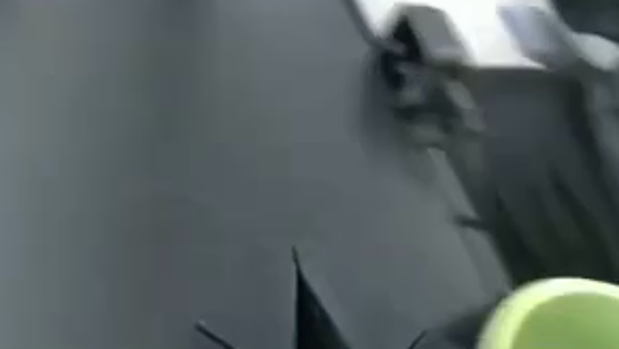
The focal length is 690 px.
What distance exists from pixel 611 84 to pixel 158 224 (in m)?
0.400

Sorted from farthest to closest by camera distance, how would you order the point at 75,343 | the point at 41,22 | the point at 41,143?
the point at 41,22 > the point at 41,143 > the point at 75,343

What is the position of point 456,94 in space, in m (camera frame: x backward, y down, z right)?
(-0.401, -0.045, 0.081)

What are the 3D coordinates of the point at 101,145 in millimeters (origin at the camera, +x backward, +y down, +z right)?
(-319, -14, -100)

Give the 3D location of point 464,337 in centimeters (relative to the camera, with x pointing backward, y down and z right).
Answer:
(-31.3, 7.1, 6.7)

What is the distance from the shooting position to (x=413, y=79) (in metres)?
0.404

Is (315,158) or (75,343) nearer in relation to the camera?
(75,343)

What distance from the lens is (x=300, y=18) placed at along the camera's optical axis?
411 millimetres

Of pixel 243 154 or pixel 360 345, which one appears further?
pixel 243 154

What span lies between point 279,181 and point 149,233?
7.0 centimetres

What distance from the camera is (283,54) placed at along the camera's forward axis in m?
0.388

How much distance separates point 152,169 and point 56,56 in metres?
0.086

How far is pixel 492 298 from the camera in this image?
33.1cm

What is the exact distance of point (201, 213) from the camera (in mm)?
312

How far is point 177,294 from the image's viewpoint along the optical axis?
286 mm

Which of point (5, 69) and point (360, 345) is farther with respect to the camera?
point (5, 69)

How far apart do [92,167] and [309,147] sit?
0.109 meters

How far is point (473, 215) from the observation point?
35.6cm

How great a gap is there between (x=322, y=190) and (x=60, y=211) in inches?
4.90

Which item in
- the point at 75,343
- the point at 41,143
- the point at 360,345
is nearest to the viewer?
the point at 360,345

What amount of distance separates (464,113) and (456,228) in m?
0.077

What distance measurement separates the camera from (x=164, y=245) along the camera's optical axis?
298 mm

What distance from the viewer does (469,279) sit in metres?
0.333
